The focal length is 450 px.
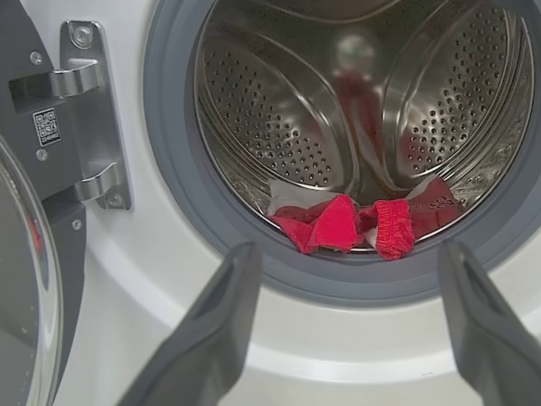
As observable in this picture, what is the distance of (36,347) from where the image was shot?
0.261m

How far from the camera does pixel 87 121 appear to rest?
34.8cm

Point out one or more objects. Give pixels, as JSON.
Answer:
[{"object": "drum", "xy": [301, 137]}]

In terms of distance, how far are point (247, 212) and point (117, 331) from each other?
184mm

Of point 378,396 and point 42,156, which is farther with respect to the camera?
point 378,396

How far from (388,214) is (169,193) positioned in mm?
196

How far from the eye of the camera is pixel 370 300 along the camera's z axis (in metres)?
0.400

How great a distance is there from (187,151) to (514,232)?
27.4cm

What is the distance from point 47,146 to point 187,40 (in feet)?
0.363

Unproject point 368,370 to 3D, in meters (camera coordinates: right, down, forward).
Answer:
(0.093, 0.162, 0.425)

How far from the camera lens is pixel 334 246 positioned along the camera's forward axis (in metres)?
0.419

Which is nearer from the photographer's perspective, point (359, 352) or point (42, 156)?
point (42, 156)

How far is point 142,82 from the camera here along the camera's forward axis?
1.115 ft

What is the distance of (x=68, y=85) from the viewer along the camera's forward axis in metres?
0.314

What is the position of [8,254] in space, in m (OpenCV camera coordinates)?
(-0.130, 0.026, 0.248)

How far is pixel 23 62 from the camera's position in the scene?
0.915ft

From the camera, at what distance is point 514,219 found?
352 millimetres
